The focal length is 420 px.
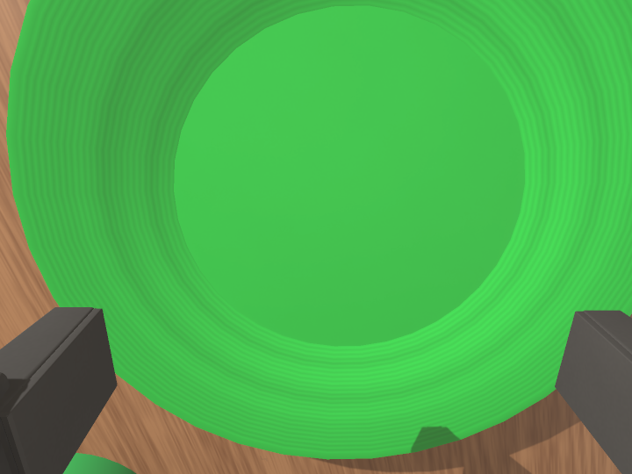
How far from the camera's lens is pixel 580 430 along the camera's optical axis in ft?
0.700

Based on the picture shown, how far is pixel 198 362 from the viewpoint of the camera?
7.13 inches

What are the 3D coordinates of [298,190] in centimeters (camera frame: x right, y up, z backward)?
(-0.7, 1.8, -16.2)

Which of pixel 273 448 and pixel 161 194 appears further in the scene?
pixel 273 448

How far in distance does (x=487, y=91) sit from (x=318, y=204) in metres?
0.072

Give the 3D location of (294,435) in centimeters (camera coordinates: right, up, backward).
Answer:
(-1.0, -8.9, -19.0)

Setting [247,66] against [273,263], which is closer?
[247,66]

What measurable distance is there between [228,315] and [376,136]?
0.315ft

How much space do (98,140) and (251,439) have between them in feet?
0.454

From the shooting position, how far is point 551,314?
0.565ft

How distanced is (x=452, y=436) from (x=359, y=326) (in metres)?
0.064

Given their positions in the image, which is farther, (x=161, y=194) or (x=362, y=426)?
(x=362, y=426)

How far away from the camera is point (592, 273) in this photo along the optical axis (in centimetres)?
16.4

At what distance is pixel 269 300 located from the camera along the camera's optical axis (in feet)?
0.592

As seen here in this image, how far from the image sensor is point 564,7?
13.2 cm

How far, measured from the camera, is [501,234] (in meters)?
0.169

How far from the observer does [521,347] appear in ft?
0.583
